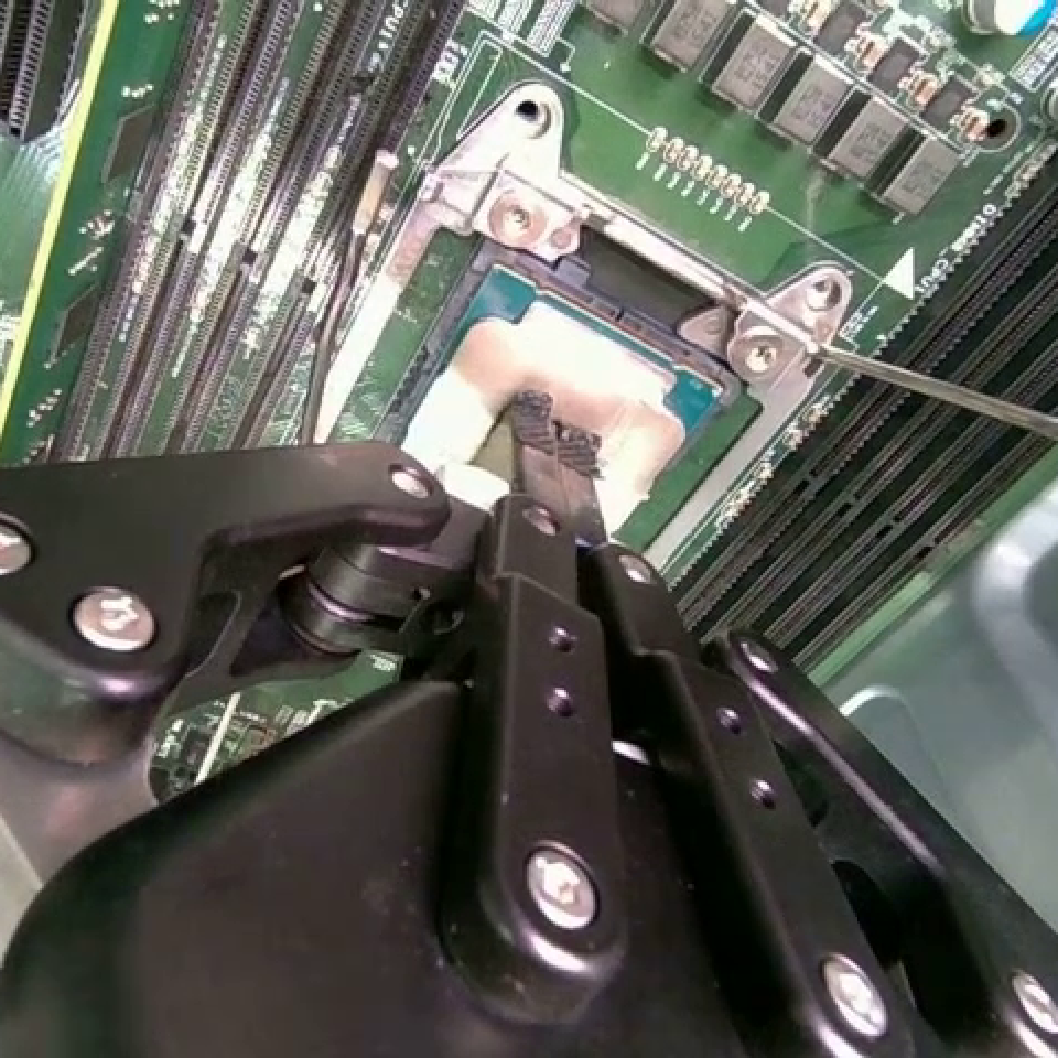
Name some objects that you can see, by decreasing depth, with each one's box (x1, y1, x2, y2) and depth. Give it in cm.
- black expansion slot: [223, 0, 469, 447], 14.8 cm
- black expansion slot: [104, 0, 302, 456], 12.9 cm
- black expansion slot: [165, 0, 395, 452], 12.8 cm

